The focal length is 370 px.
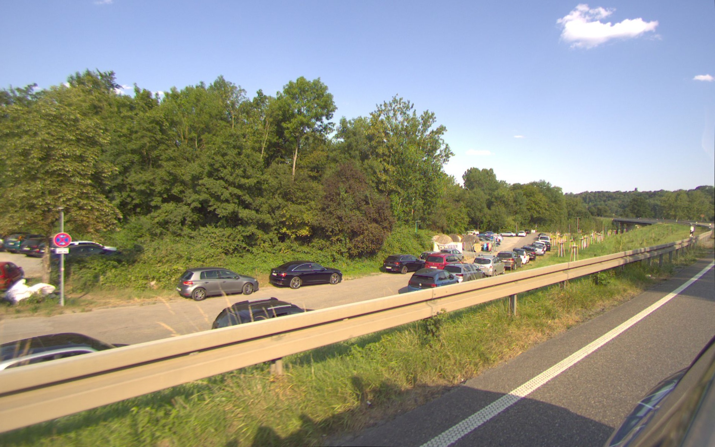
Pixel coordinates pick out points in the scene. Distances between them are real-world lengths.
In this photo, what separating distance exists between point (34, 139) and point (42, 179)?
2.26 metres

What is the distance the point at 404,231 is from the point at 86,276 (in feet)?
101

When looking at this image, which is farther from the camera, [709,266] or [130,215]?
[130,215]

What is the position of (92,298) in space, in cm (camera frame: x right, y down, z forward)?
(-1224, 359, 1740)

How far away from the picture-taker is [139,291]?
61.8ft

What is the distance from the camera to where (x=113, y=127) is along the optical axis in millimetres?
29670

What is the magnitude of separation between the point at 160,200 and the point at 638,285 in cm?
3433

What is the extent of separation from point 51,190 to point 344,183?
67.8 ft

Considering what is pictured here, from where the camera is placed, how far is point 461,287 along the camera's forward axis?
23.6m

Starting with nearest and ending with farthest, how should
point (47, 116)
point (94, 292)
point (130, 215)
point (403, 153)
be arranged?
point (47, 116)
point (94, 292)
point (130, 215)
point (403, 153)

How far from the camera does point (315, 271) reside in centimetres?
2279

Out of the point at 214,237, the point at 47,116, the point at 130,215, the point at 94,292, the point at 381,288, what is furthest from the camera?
the point at 130,215

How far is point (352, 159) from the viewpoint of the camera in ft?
125

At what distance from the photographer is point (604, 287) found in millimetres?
7711

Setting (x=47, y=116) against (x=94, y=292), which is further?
(x=94, y=292)

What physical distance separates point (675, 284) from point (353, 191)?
25199 mm

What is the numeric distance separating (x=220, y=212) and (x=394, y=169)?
85.5 ft

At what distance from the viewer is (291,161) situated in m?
44.8

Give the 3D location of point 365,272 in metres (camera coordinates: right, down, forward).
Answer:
(0.96, 4.00, 28.59)

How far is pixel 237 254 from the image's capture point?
29.3 metres

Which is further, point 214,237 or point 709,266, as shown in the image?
point 214,237

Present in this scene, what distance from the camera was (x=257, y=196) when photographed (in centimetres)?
3234

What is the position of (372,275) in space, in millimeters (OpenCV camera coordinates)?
(1459, 4060, 27807)
